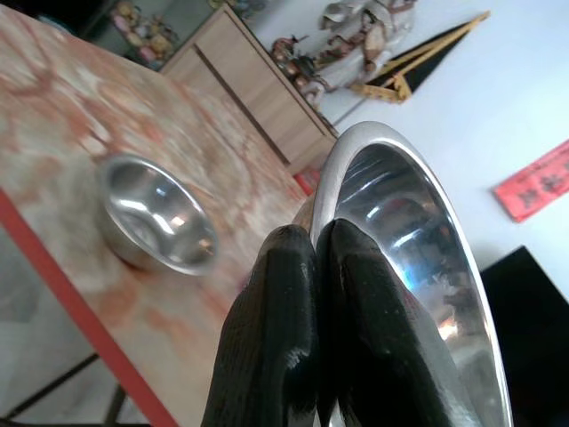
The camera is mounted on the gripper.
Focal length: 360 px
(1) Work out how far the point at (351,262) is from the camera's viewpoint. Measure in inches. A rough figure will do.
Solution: approximately 3 in
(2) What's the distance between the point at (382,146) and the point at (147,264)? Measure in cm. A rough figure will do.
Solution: approximately 19 cm
